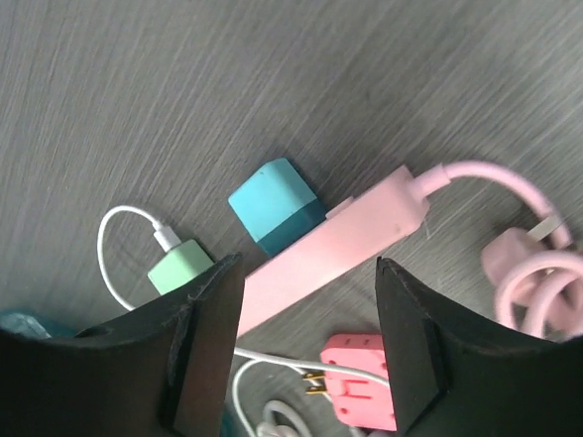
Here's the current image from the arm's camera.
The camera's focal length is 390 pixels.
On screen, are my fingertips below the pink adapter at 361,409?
no
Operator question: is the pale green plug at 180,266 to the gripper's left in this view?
yes
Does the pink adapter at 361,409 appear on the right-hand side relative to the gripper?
yes
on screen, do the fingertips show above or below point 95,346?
above
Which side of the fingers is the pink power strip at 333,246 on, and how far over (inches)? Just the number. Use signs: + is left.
-0.5
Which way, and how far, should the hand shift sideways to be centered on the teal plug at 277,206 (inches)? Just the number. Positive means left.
0.7
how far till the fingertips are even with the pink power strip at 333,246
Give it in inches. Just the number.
1.2
